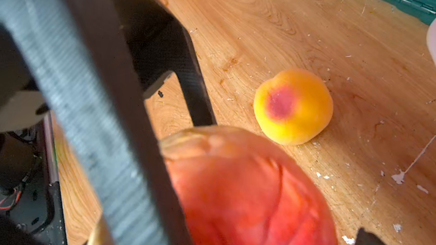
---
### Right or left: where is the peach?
Right

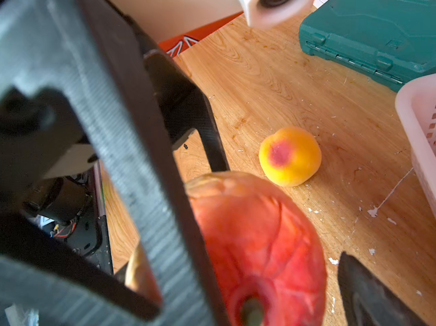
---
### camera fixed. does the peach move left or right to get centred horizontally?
Left

